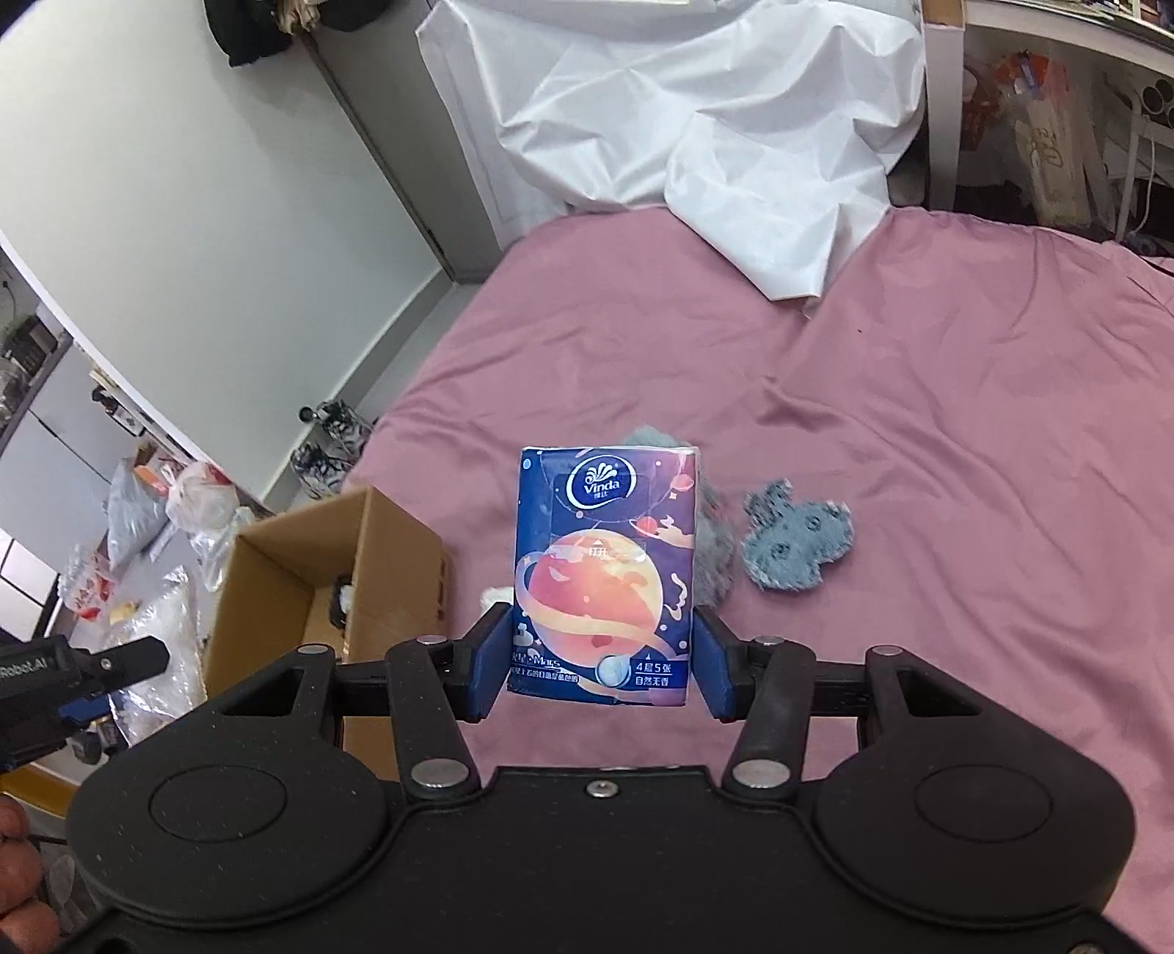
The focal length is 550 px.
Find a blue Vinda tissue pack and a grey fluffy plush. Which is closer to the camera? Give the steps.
Blue Vinda tissue pack: pixel (605, 518), depth: about 13.0 cm
Grey fluffy plush: pixel (719, 558), depth: about 28.7 cm
Comparison: 13.0 < 28.7
Closer: blue Vinda tissue pack
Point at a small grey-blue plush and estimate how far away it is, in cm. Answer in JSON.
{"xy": [792, 538], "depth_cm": 27.0}
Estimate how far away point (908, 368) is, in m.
0.325
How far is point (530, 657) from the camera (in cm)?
12.5
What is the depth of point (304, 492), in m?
1.274
